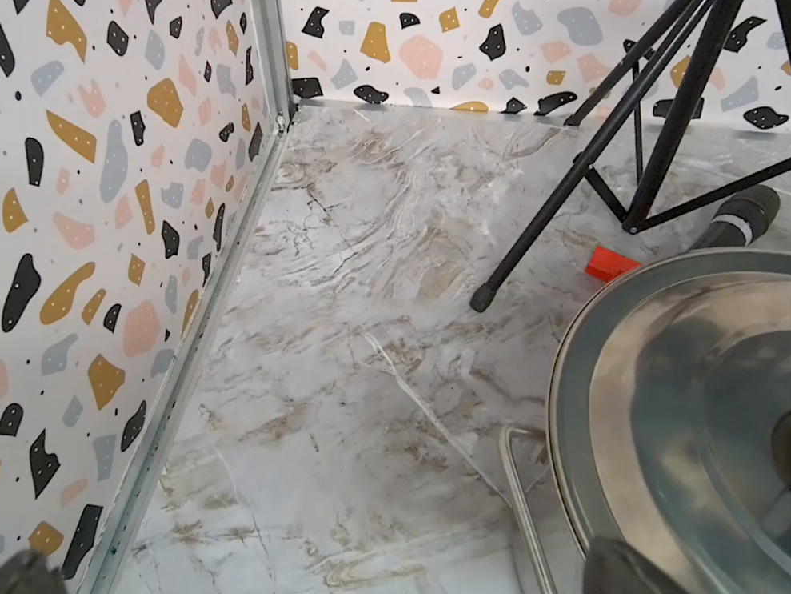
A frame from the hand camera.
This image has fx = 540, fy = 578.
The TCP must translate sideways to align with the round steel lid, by 209 mm to the right.
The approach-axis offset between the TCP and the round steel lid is 176 mm.
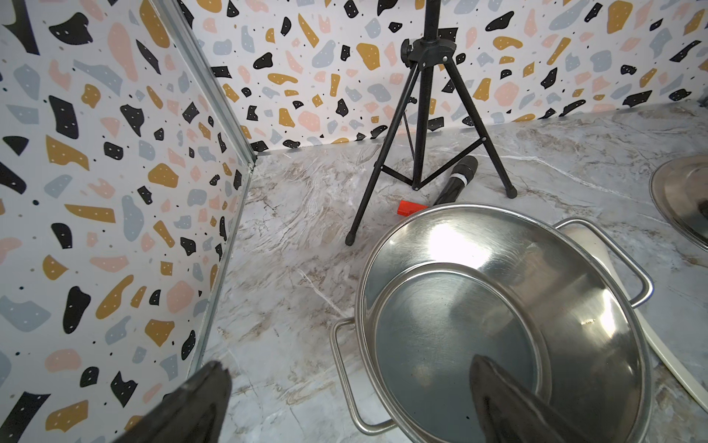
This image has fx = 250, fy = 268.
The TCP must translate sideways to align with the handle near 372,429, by 19 mm to the right.
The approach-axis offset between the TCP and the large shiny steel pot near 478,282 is 282 mm.
